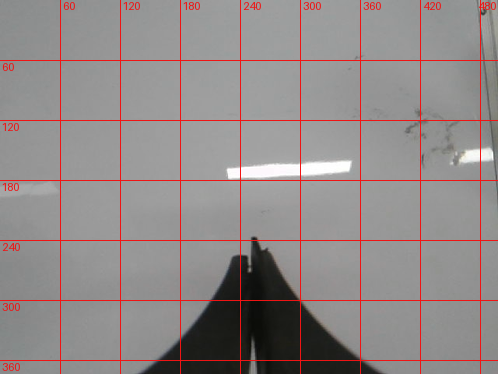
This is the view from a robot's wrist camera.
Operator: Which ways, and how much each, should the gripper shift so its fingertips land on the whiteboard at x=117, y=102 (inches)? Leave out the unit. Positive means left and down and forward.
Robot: (+5.3, -0.2, +11.5)
